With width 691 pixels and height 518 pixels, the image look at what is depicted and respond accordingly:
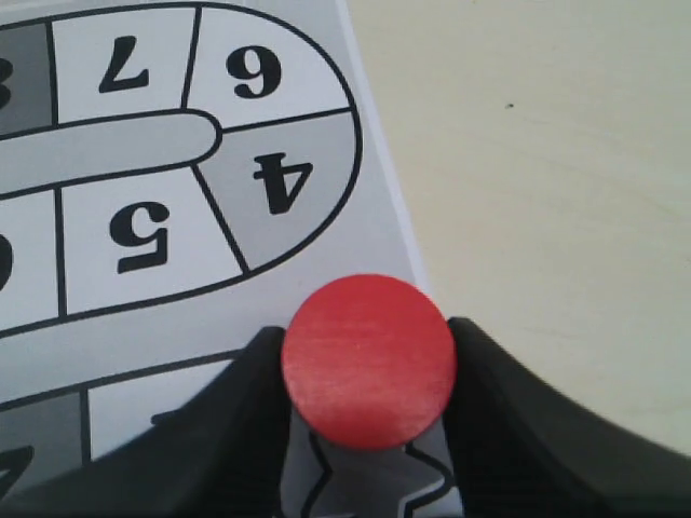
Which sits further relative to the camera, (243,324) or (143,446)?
(243,324)

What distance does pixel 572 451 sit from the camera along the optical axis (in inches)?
2.55

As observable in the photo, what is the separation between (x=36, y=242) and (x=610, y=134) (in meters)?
0.198

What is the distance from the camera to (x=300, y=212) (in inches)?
6.91

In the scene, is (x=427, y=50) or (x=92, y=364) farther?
(x=427, y=50)

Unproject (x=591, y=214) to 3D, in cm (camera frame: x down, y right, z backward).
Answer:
(-0.8, 8.3, -18.0)

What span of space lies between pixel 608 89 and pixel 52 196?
20.0cm

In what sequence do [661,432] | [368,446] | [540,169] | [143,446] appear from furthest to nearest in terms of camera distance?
[540,169] → [661,432] → [368,446] → [143,446]

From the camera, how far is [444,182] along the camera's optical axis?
0.598 feet

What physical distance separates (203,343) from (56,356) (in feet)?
0.135

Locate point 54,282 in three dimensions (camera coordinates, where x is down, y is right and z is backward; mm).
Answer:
(13, -88, -163)

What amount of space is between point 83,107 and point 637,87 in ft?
0.665

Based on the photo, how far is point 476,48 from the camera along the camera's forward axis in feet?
0.680

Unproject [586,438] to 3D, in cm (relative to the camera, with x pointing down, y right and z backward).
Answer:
(2.6, 3.1, -6.8)

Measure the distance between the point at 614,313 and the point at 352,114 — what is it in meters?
0.109

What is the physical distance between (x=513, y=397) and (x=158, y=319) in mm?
113

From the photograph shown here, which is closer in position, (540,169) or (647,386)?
(647,386)

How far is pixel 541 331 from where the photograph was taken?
16.3cm

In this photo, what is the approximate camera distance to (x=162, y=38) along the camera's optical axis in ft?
0.661

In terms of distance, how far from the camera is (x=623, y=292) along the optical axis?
16.9 cm

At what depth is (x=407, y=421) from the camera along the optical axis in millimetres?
98

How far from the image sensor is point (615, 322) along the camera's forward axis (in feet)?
0.541

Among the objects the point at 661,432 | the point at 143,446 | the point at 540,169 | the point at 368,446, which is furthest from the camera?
the point at 540,169
